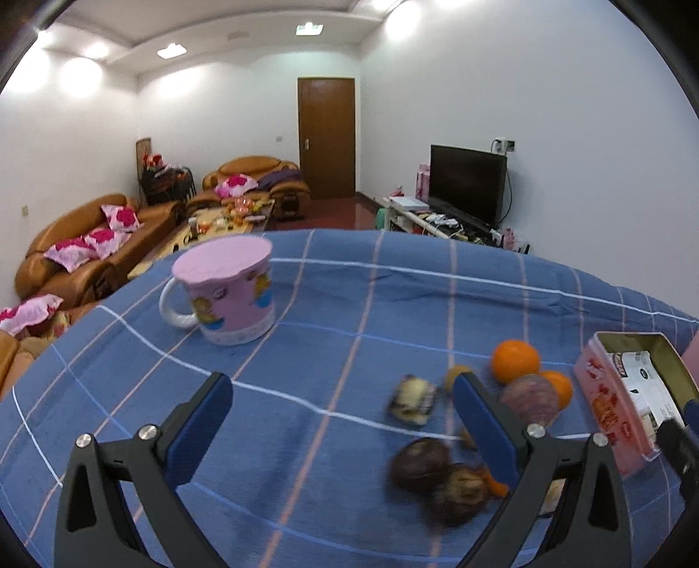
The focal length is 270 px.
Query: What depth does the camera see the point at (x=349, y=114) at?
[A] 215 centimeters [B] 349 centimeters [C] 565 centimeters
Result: B
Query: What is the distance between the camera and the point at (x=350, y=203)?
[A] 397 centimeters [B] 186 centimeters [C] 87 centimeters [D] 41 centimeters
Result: A
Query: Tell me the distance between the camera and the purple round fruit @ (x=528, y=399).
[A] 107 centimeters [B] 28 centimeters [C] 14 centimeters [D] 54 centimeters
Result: C
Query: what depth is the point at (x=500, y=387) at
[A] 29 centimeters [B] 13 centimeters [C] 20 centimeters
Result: C
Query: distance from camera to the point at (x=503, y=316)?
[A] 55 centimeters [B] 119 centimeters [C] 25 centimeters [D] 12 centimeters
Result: C
